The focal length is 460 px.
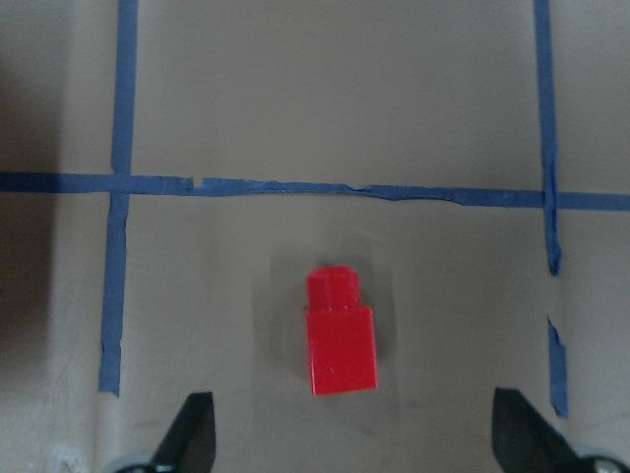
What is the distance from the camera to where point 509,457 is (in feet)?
0.436

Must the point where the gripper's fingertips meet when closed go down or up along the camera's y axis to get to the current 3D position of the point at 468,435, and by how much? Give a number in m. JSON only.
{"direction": "down", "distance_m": 0.049}

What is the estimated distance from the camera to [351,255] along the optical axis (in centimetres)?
24.6

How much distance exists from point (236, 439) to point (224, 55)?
0.660 feet

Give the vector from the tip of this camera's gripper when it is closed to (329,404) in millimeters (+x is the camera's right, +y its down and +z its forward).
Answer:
(-5, 30, 79)

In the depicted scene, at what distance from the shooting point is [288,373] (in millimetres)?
238

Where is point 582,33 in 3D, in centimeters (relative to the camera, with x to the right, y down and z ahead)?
(15.8, -12.1, 27.1)

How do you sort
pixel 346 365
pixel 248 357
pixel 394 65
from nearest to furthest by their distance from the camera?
pixel 346 365 → pixel 248 357 → pixel 394 65

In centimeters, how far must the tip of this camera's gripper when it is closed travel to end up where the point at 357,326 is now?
5.5

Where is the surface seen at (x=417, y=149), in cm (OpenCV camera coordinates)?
(5.6, -4.8, 25.5)

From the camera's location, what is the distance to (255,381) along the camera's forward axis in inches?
9.27

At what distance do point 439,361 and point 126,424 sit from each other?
0.538ft

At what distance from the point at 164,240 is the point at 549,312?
21.3 cm

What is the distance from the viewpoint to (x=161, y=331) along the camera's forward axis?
232 millimetres

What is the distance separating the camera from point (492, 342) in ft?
0.823

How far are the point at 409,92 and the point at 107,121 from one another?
16.2cm

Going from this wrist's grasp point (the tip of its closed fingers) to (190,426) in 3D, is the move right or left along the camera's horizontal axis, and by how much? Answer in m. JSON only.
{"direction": "left", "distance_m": 0.046}

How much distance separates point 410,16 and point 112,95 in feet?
0.555

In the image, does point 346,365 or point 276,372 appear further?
point 276,372

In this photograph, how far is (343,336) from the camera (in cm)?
21.1

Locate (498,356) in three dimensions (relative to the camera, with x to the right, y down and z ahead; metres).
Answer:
(0.099, 0.065, 0.251)

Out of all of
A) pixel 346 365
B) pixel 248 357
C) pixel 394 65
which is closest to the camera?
pixel 346 365

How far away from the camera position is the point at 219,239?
23.9cm

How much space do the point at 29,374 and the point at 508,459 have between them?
217 mm

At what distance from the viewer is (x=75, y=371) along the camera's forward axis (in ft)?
0.742

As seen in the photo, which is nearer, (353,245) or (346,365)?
(346,365)

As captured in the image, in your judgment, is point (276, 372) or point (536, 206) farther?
point (536, 206)
